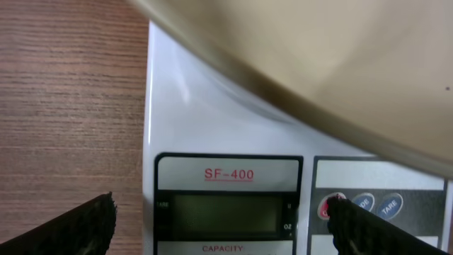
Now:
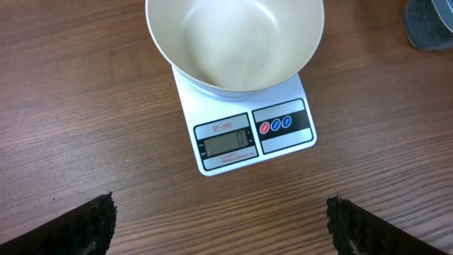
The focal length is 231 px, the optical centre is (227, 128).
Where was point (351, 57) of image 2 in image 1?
out of view
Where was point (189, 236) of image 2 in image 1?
out of view
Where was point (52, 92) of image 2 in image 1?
out of view
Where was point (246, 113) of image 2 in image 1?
[300, 160]
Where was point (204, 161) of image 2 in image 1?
[159, 245]
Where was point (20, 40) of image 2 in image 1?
out of view
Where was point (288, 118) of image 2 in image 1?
[396, 201]
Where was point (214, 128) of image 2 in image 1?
[209, 173]
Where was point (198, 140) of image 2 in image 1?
[160, 191]
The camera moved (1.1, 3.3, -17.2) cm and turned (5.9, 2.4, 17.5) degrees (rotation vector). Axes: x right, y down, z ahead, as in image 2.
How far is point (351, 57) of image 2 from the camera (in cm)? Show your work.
Match in image 1: out of view, so can't triangulate
Depth ≈ 32.7 cm
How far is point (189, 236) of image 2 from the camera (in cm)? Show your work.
Match in image 1: out of view, so can't triangulate
Depth ≈ 27.3 cm
